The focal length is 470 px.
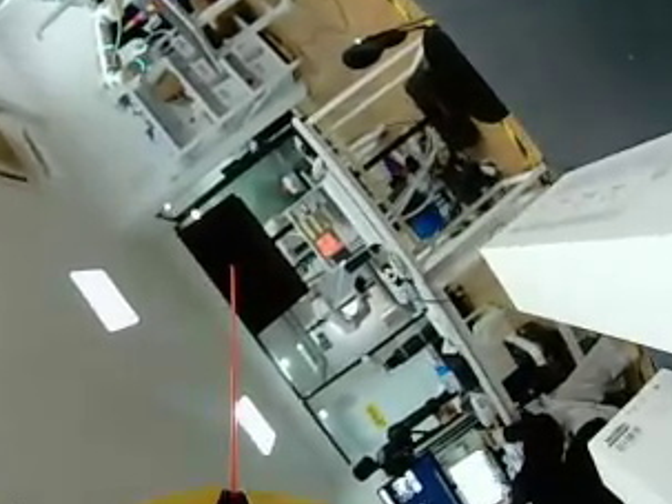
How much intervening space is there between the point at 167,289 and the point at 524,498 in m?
4.460

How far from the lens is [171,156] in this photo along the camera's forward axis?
462.3 cm

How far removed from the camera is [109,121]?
14.962 ft

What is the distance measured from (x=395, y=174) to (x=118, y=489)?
9.536 feet

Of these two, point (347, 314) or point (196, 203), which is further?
point (196, 203)

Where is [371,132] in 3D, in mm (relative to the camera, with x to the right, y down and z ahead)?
(309, -961, 3706)

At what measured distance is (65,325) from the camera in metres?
2.772

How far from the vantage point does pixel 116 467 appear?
7.576 ft

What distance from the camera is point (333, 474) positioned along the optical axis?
5.874 metres

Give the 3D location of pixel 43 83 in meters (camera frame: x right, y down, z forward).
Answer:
(-3.344, -2.113, 4.518)

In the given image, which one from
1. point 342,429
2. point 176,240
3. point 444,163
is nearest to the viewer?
point 444,163

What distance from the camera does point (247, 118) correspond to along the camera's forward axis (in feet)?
15.704

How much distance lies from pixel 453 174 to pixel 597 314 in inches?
102.41

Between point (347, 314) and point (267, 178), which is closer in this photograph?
point (347, 314)

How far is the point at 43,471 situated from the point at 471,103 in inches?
93.30

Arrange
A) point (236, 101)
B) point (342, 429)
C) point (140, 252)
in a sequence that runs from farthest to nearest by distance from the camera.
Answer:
1. point (342, 429)
2. point (140, 252)
3. point (236, 101)

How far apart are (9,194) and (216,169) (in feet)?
9.334

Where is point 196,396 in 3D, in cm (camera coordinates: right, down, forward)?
(-123.1, 130.0, 393.5)

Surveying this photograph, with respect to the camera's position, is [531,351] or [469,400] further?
[531,351]

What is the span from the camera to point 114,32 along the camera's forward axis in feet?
7.038

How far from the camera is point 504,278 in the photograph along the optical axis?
352 mm

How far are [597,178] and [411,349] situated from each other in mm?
5122

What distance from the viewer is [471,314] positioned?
14.306 feet
